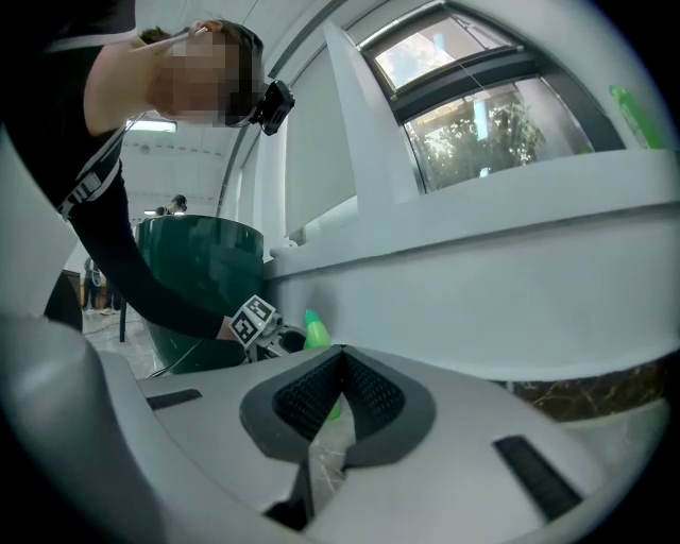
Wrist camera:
At which pixel can you see a bottle, and how far away, in inches? Answer in JSON. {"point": [317, 333], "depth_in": 11.4}
